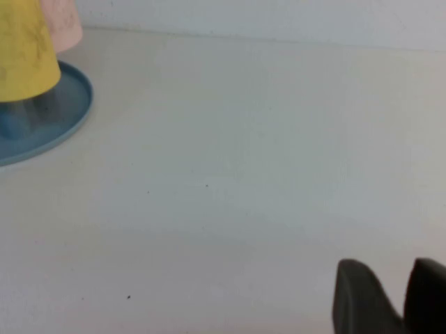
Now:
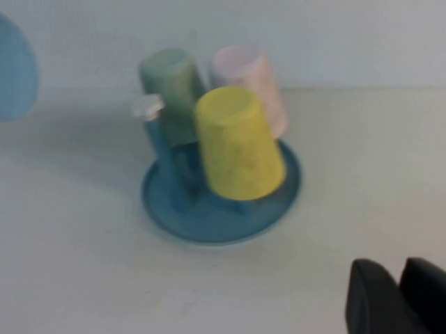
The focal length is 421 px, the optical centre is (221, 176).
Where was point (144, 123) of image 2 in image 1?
out of view
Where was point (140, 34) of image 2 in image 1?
out of view
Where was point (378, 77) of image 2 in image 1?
[187, 18]
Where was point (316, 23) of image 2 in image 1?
out of view
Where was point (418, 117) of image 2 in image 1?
[224, 57]
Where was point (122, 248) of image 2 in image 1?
out of view
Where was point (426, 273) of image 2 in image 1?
on the gripper
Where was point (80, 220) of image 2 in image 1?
out of view
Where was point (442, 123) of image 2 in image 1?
[245, 62]
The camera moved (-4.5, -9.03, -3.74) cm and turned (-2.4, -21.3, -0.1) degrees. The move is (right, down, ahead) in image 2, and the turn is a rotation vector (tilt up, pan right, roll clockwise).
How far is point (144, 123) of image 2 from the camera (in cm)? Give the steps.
Match in image 1: out of view, so can't triangulate
Depth: about 39.9 cm
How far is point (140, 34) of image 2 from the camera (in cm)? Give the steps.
Match in image 1: out of view, so can't triangulate
Depth: about 57.3 cm
